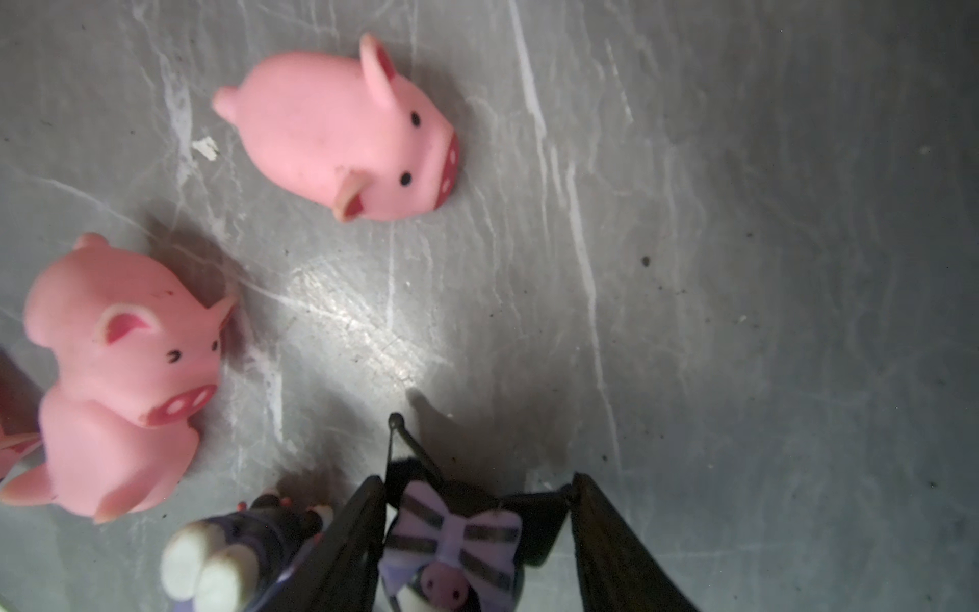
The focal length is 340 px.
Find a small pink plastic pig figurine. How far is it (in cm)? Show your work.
Location: (344, 132)
Edges: (282, 186), (409, 81)
Apparent size = √((409 - 282)² + (186 - 81)²) = 165 px
Real size ≈ 3.5 cm
Distance from the camera = focal length · real size / apparent size = 340 · 3.5 / 165 = 7.2 cm
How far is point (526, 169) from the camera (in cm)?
9.0
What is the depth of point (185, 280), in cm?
10.6
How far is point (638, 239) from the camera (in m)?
0.090
